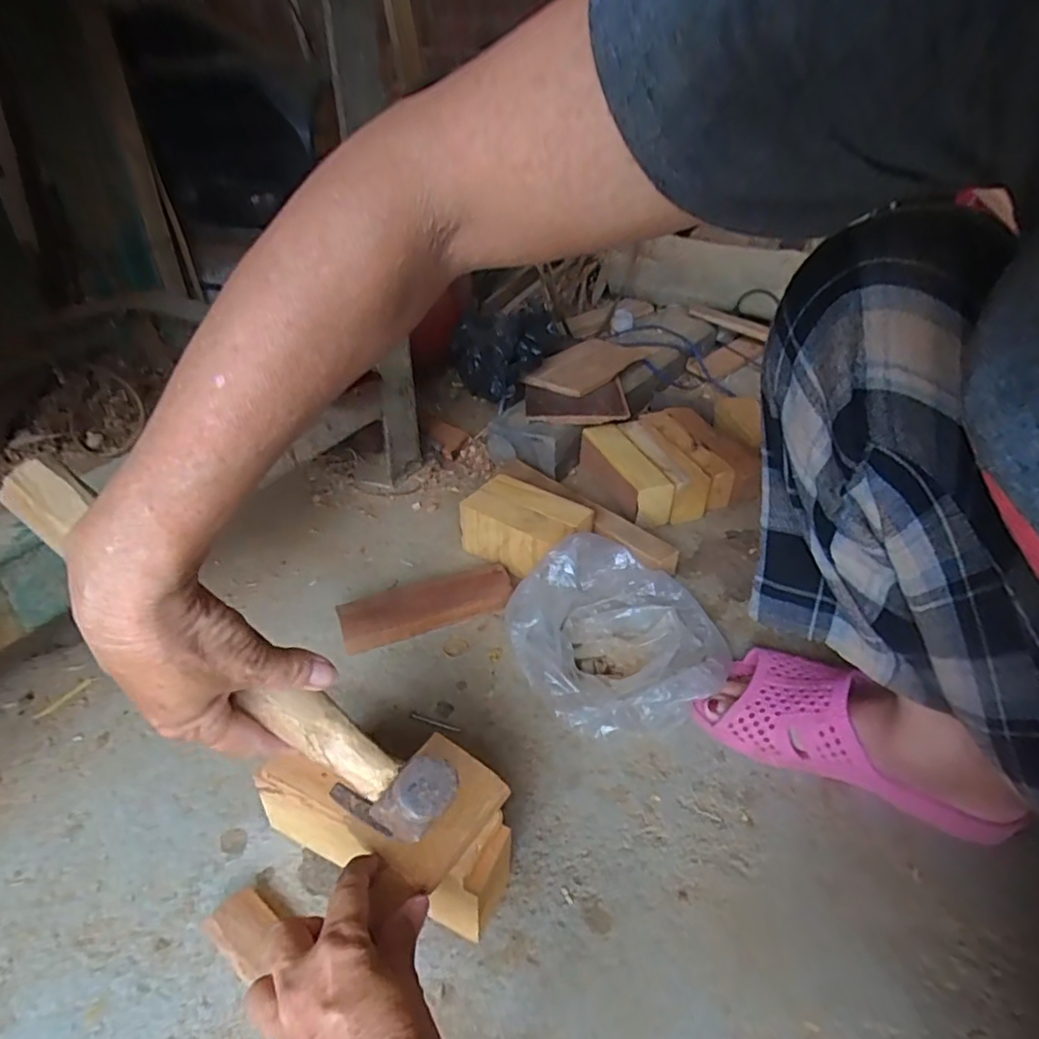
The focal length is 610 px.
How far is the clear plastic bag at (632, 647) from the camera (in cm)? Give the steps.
Opposite edges: (545, 557), (683, 720)
Real size ≈ 20.5 cm
Apparent size = √((683 - 545)² + (720 - 557)²) = 214 px
Distance from the camera = focal length × real size / apparent size = 610 × 20.5 / 214 = 58.4 cm
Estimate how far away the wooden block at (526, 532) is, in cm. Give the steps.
Opposite edges: (483, 485), (592, 530)
Real size ≈ 13.7 cm
Apparent size = √((592 - 483)² + (530 - 485)²) = 118 px
Distance from the camera = focal length × real size / apparent size = 610 × 13.7 / 118 = 70.8 cm
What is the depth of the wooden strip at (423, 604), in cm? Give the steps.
Opposite edges: (341, 632), (511, 578)
Real size ≈ 18.6 cm
Apparent size = √((511 - 341)² + (632 - 578)²) = 178 px
Distance from the camera = focal length × real size / apparent size = 610 × 18.6 / 178 = 63.7 cm
